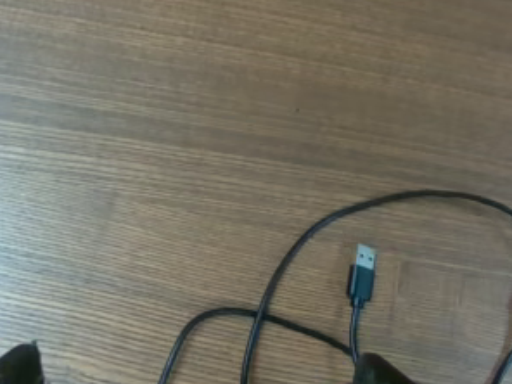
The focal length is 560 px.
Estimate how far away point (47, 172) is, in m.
0.309
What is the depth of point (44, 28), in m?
0.331
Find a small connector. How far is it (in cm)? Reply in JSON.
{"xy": [360, 291], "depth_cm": 30.5}
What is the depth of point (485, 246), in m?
0.325
